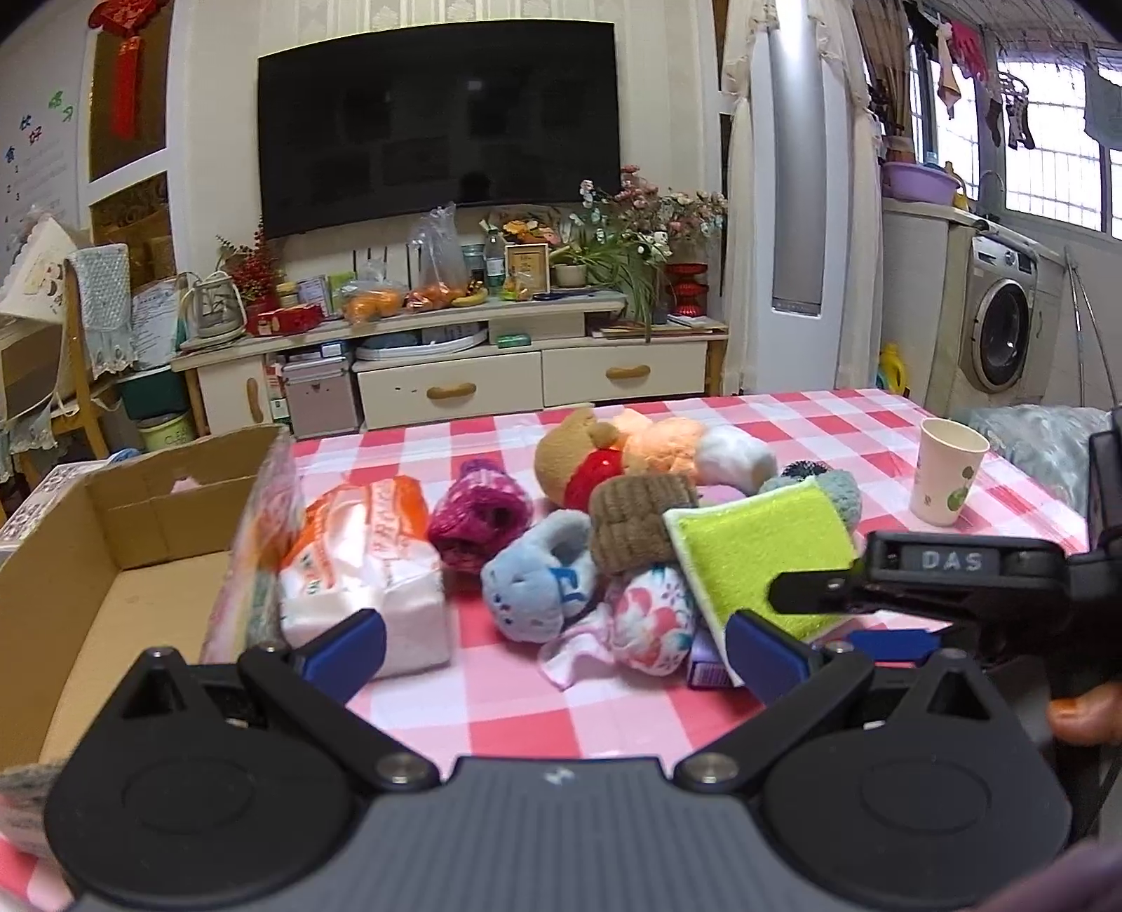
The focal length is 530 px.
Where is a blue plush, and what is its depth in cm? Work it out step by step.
Pixel: (541, 583)
Opposite edges: (516, 540), (577, 614)
Size in pixels = √((577 − 516)² + (614 − 540)²) = 96 px
Physical size ≈ 5.2 cm
Distance from the camera = focal length × physical size / size in pixels = 530 × 5.2 / 96 = 28.7 cm
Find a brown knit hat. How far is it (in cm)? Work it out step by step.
Pixel: (635, 523)
Opposite edges: (641, 474), (647, 569)
Size in pixels = √((647 − 641)² + (569 − 474)²) = 95 px
Physical size ≈ 5.1 cm
Distance from the camera = focal length × physical size / size in pixels = 530 × 5.1 / 95 = 28.5 cm
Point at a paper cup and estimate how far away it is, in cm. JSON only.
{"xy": [947, 471], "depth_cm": 33.0}
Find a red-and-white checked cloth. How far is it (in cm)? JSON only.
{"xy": [526, 709], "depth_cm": 25.1}
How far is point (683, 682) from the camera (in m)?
0.267
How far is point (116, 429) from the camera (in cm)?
123.8
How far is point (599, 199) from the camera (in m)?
1.386
